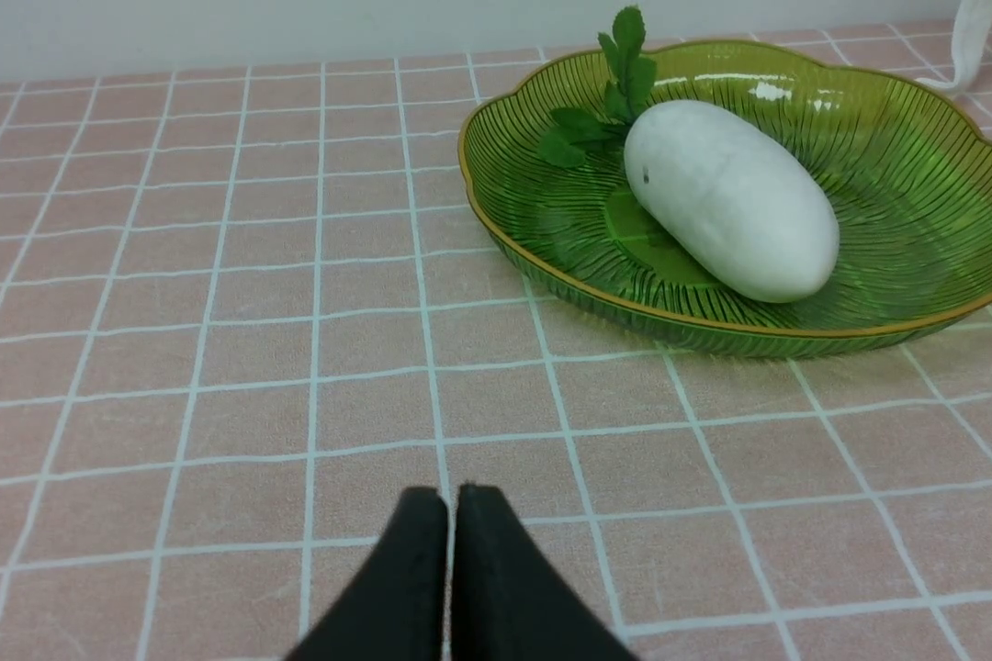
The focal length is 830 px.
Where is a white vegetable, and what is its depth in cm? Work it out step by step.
Location: (727, 198)
Edges: (684, 247), (784, 147)
Size in the image = √((784 - 684)² + (247 - 147)²) = 141 px
True size ≈ 5.9 cm
Distance = focal length · true size / size in the image = 830 · 5.9 / 141 = 34.7 cm
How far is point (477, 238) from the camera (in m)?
0.410
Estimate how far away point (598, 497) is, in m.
0.292
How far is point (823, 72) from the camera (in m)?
0.447
